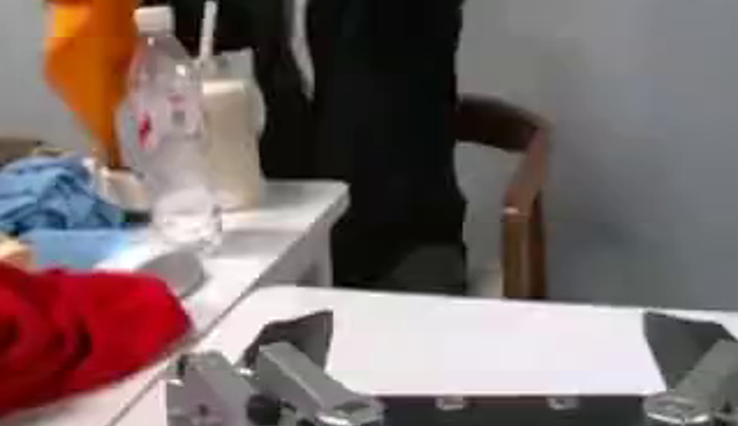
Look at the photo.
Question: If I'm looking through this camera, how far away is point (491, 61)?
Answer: 1780 millimeters

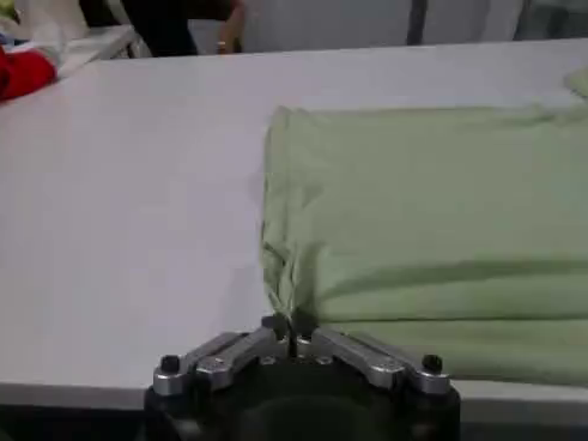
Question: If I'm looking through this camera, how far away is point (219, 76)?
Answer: 500 millimeters

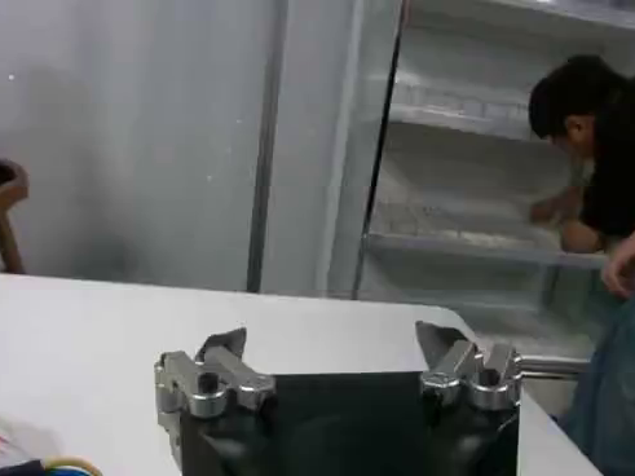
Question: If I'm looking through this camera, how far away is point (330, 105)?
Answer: 1754 millimeters

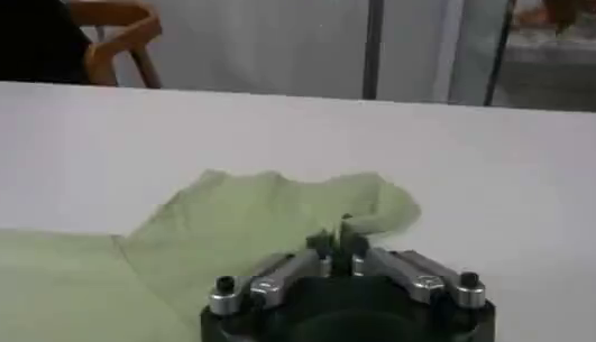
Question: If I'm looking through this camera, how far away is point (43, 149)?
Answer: 314 millimeters

